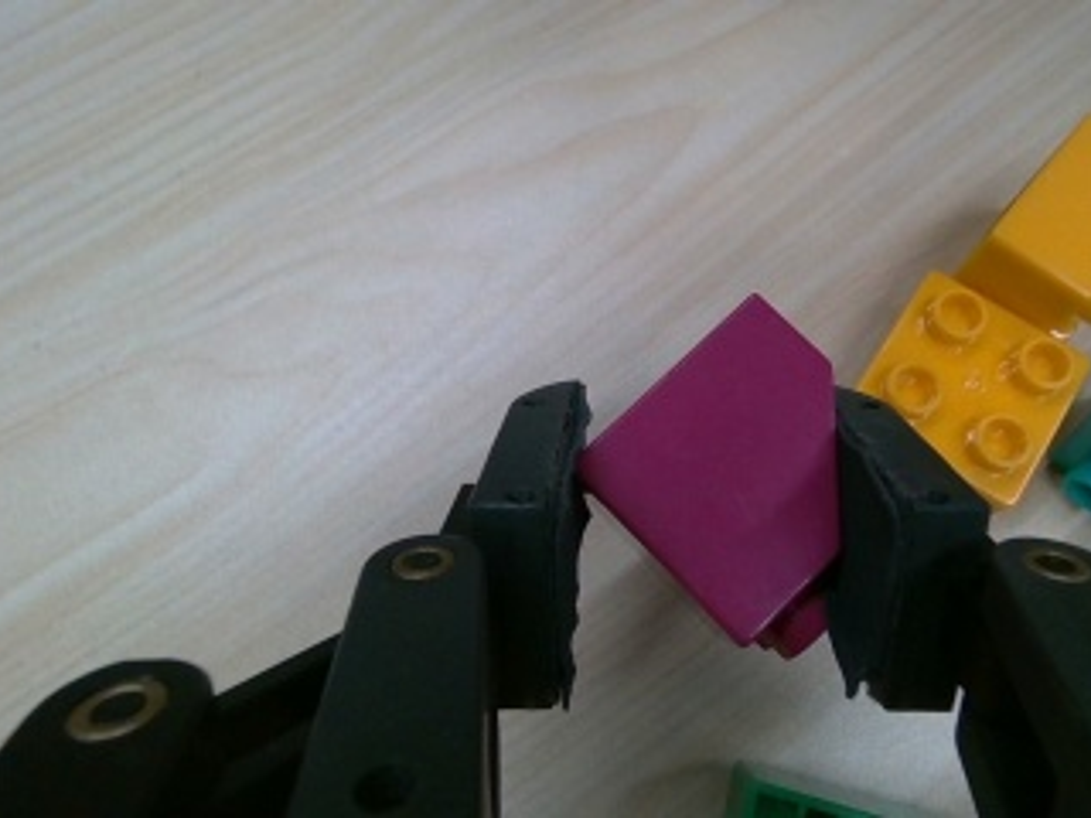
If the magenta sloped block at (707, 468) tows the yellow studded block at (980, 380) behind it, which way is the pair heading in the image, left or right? Left
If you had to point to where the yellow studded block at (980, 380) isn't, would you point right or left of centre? Left
